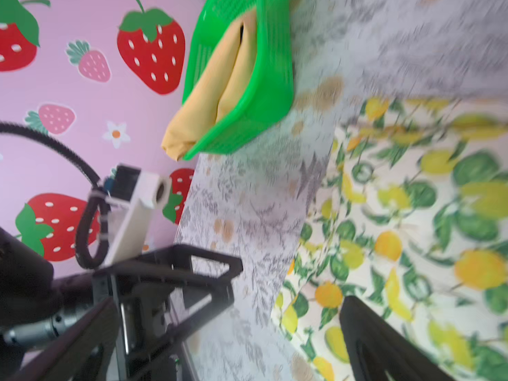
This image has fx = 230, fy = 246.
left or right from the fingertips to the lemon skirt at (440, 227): Right.
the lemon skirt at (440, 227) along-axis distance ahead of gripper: 2.6 inches.
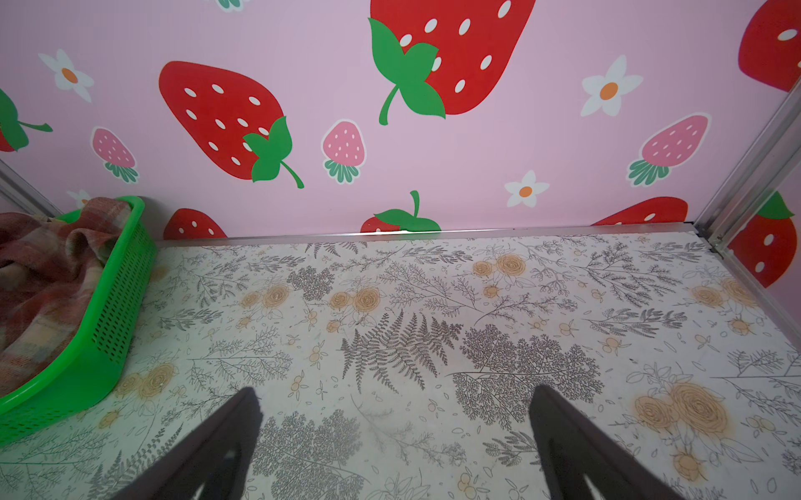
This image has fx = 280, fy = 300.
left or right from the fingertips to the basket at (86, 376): Left.
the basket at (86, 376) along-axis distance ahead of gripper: 6.8 inches.
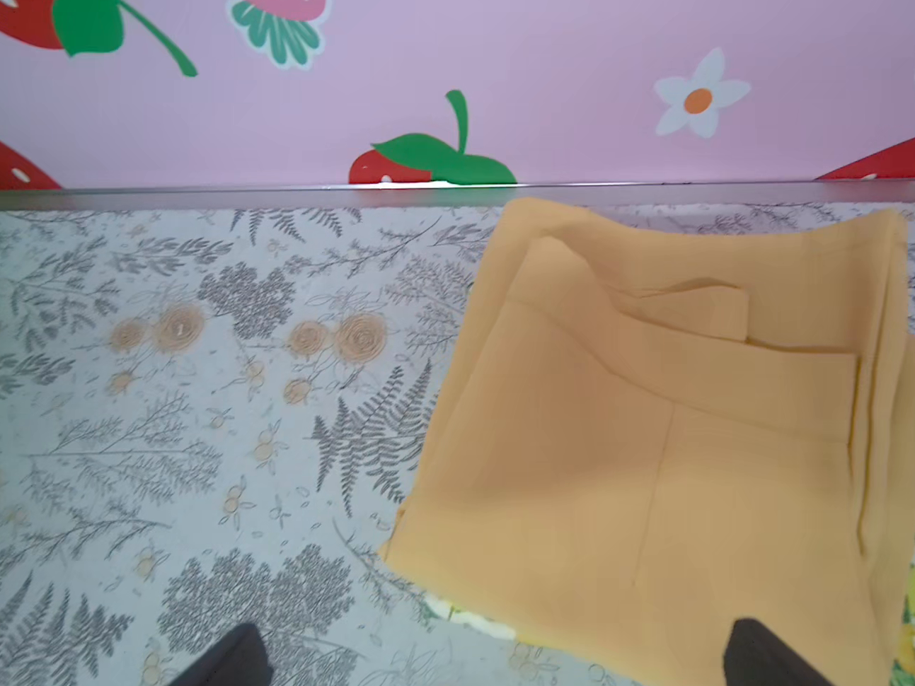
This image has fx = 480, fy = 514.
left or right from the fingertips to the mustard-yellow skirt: Right.
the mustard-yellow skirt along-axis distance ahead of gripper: 5.6 inches.
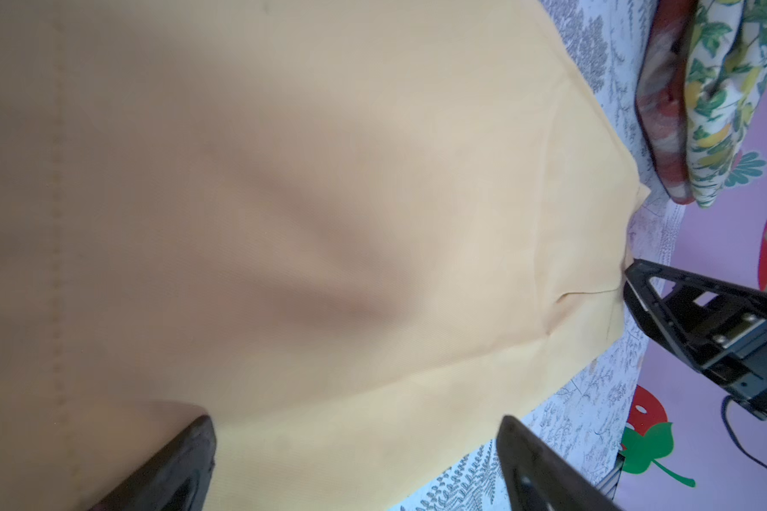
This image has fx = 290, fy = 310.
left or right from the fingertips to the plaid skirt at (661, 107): Right.
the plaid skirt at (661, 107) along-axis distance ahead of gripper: 8.5 inches.
